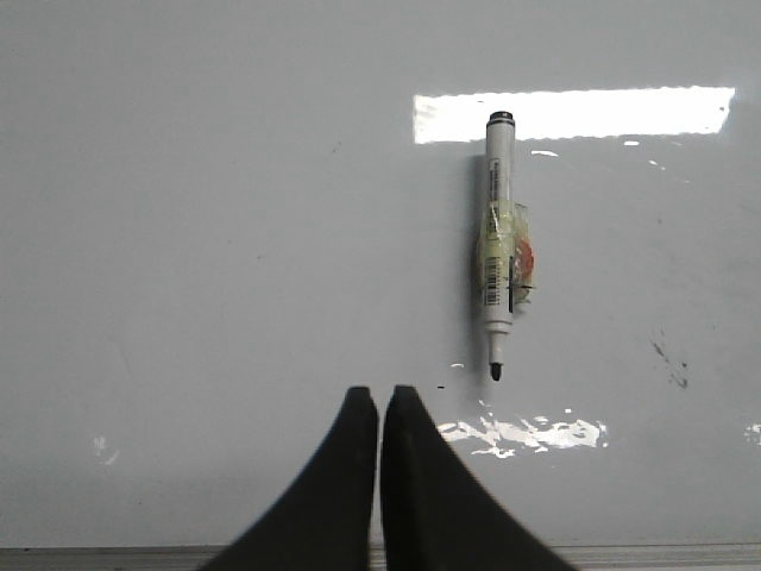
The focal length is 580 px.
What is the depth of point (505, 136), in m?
0.298
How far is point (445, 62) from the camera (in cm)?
34.3
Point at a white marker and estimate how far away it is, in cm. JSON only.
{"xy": [497, 238], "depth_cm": 28.1}
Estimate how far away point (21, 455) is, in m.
0.262
